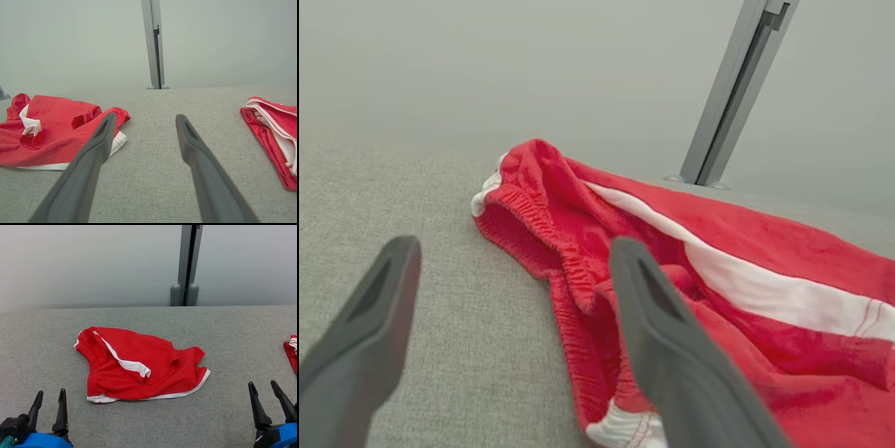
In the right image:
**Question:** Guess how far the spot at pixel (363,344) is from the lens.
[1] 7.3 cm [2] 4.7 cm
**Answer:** 1

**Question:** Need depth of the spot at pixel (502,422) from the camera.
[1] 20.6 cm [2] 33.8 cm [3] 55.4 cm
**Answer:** 1

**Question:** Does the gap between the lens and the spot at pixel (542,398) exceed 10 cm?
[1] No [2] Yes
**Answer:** 2

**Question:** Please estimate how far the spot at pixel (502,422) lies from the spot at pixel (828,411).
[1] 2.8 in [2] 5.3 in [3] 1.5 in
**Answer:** 2

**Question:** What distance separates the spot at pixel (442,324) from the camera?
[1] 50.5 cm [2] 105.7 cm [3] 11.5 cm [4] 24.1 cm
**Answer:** 4

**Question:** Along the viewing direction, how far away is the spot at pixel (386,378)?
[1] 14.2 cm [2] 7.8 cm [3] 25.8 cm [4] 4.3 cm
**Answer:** 2

